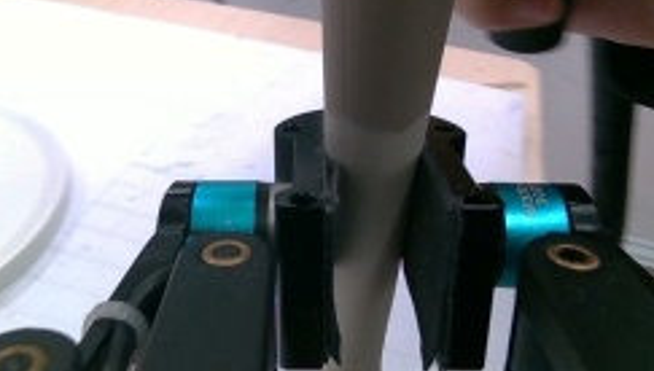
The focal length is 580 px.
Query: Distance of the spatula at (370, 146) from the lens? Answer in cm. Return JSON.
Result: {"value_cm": 8.5}
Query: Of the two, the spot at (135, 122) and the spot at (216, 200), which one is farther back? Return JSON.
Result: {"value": "spot at (135, 122)"}
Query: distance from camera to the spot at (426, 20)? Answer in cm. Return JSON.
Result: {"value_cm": 7.2}
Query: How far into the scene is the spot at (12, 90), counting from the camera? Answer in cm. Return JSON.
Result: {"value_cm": 41.6}
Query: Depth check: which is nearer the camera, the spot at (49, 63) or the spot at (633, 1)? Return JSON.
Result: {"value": "spot at (633, 1)"}
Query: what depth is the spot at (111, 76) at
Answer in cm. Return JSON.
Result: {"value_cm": 44.1}
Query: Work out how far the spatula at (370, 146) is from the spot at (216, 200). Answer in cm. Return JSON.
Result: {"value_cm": 2.4}
